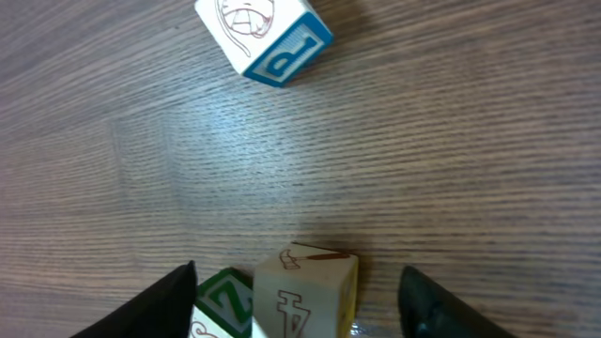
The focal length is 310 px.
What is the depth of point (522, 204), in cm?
9.8
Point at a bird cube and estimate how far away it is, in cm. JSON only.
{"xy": [272, 34], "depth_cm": 9.2}
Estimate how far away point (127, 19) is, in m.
0.152
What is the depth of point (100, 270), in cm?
18.0
